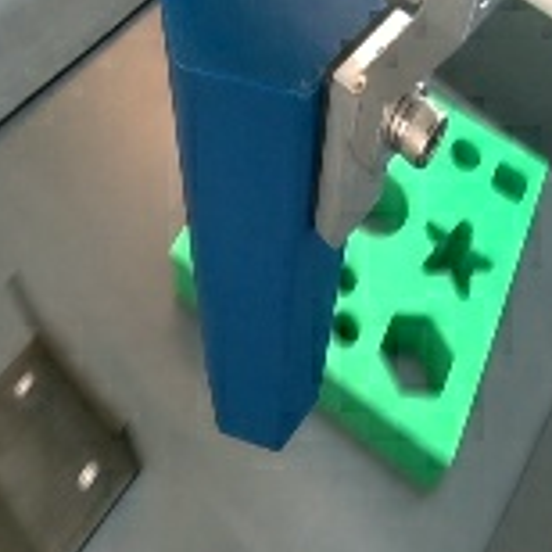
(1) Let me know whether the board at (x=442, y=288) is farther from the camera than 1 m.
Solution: no
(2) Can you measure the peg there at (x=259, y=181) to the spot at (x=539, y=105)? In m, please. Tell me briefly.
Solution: Straight line: 0.484 m.
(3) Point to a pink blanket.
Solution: I don't see a pink blanket.
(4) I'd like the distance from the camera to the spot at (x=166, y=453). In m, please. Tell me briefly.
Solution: Around 0.416 m.
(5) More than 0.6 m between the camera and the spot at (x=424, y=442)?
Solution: no
